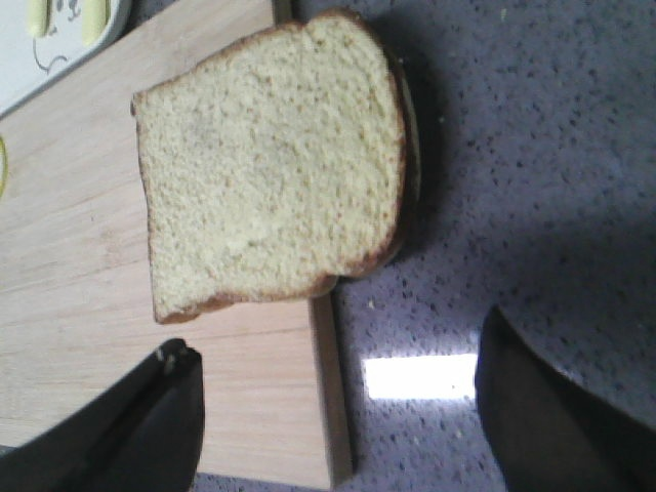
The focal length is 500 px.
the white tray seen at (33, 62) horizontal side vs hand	left
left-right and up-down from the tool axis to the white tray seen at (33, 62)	left 229mm; up 58mm
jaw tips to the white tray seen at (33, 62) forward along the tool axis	312mm
